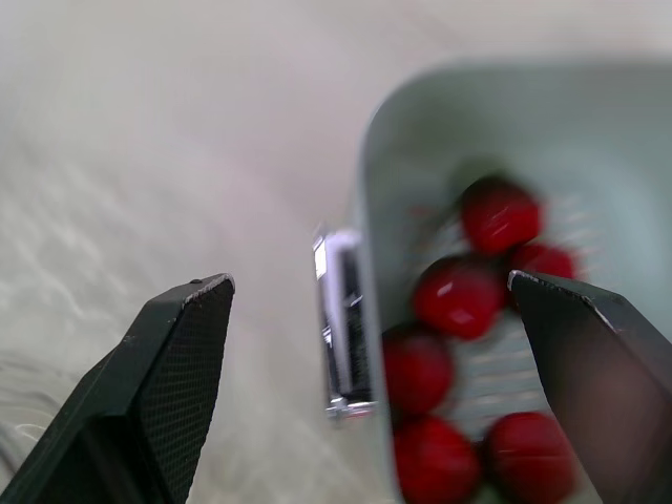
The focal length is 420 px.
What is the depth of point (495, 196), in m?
0.172
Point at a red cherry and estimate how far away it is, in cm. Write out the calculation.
Pixel: (500, 214)
Edge pixels: (463, 228), (533, 197)
Size in pixels = sqrt((533 - 463)**2 + (228 - 197)**2) = 77 px
Physical size ~ 3.3 cm
Distance from the camera = focal length * physical size / size in pixels = 420 * 3.3 / 77 = 18.0 cm
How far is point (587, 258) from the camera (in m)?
0.176
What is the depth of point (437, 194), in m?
0.176
